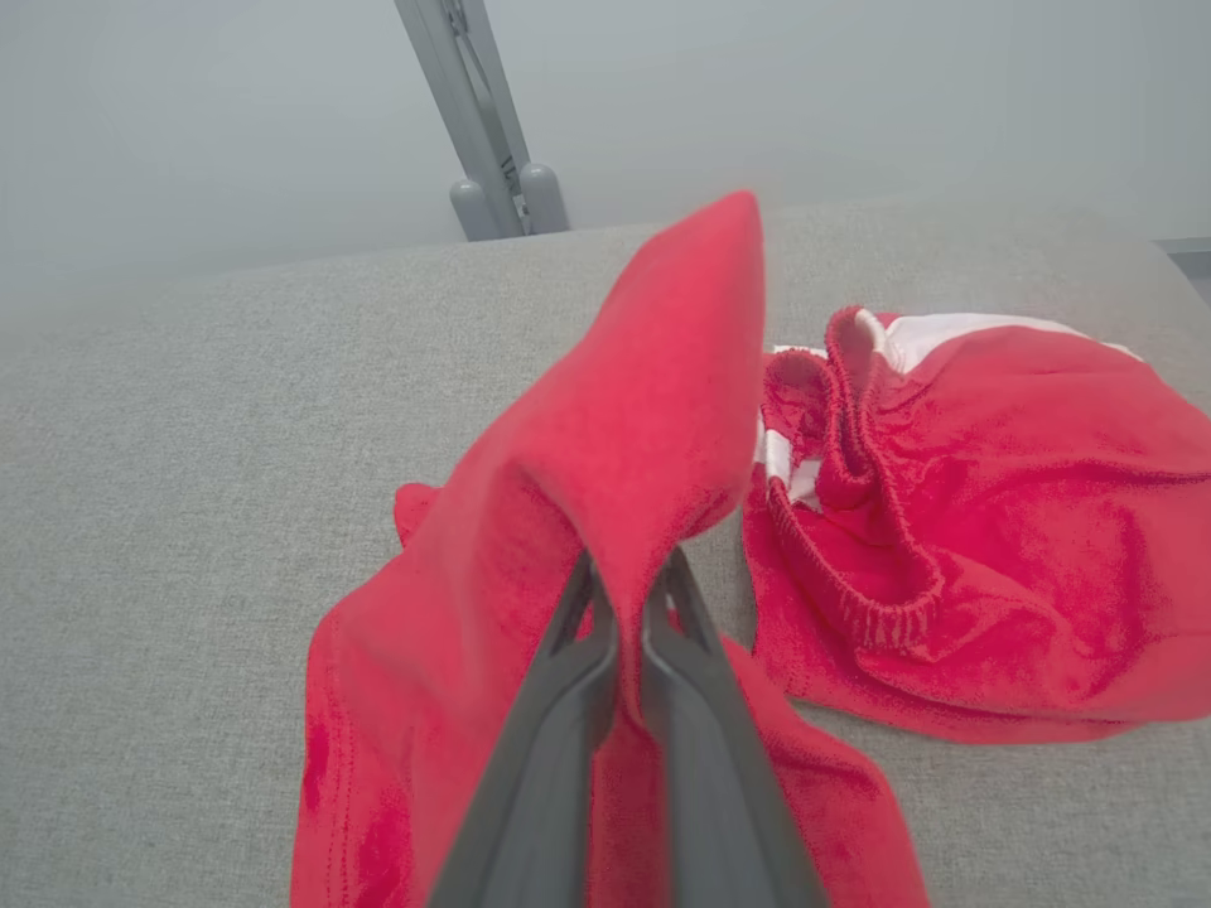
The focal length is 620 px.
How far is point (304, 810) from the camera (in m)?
0.199
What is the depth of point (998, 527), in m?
0.198
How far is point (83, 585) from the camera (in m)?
0.288
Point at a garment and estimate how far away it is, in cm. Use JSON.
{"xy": [1022, 575], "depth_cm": 18.9}
